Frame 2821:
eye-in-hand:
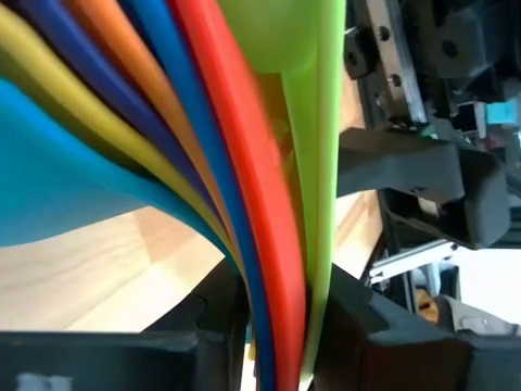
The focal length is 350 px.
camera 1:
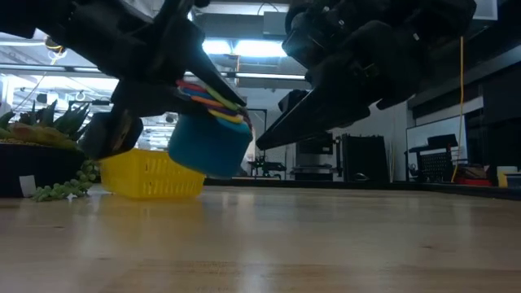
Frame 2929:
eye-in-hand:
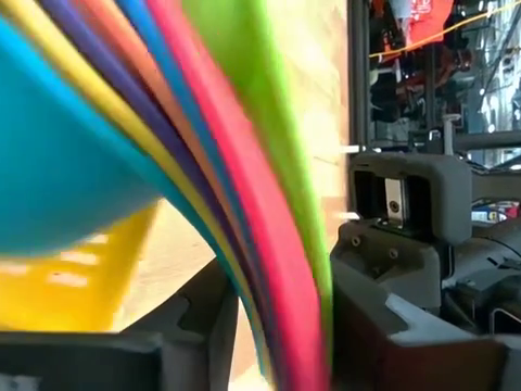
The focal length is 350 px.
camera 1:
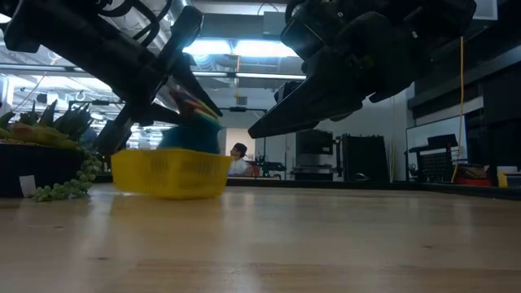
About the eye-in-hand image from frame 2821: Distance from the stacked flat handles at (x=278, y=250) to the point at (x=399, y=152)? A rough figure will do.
~10 centimetres
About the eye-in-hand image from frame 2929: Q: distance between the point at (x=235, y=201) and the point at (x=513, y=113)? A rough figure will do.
~370 centimetres
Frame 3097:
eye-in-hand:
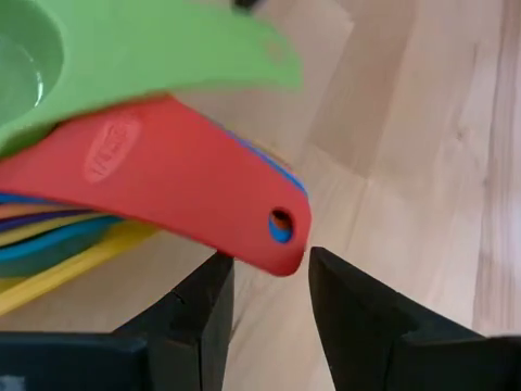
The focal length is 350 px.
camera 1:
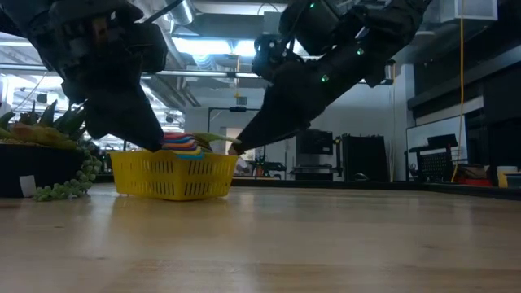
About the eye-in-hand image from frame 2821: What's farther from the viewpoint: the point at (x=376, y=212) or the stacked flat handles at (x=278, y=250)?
the point at (x=376, y=212)
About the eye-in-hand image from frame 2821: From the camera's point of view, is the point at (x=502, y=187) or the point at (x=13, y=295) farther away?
the point at (x=502, y=187)
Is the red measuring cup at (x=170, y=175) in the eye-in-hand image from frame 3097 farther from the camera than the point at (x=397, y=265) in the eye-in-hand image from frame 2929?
nope
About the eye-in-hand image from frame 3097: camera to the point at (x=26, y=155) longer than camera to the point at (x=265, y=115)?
nope
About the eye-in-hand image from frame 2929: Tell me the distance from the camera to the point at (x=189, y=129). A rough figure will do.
~7 centimetres
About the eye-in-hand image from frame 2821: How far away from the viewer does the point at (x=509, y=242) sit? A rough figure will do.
~49 centimetres
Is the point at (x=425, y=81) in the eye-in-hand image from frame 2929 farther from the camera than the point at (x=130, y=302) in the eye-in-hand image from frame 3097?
yep
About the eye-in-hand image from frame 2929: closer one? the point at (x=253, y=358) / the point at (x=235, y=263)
the point at (x=235, y=263)
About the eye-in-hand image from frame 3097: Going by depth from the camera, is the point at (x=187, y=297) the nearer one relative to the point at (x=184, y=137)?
yep
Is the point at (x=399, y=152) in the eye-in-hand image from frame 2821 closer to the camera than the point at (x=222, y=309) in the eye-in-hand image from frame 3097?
nope
